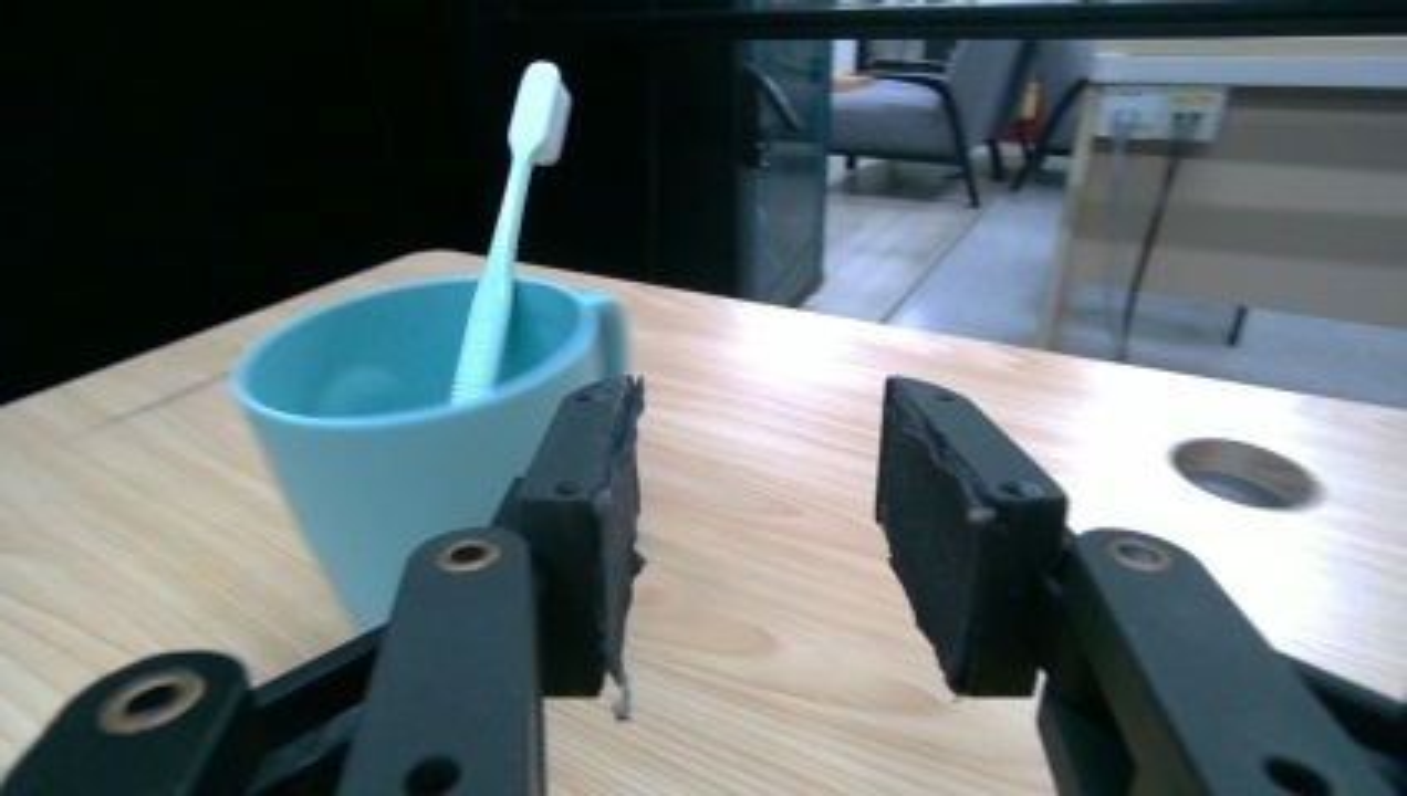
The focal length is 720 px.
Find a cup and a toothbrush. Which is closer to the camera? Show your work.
Cup: pixel (396, 462), depth ≈ 15.1 cm
Toothbrush: pixel (545, 101), depth ≈ 21.9 cm
Compare the depths: 15.1 < 21.9
Answer: cup
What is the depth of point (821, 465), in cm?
29.7
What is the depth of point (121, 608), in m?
0.240
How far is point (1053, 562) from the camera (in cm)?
7.3
